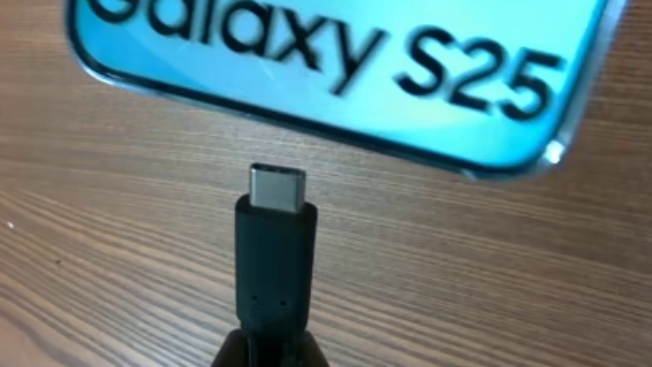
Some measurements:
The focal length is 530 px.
Q1. depth of point (254, 359)
Roughly is fine.
A1. 82 millimetres

Q2. Work out how far point (448, 358) is from point (353, 168). Roughly is fine.
A2. 110 millimetres

Q3. From the camera's point of view, which is nearer: point (520, 196) or point (105, 110)?
A3. point (520, 196)

Q4. Is point (448, 358) nearer to the camera than point (86, 89), or the other way round?
A4. point (448, 358)

Q5. What's the range from the camera to point (353, 168)? Roughly is fine.
A5. 301 millimetres

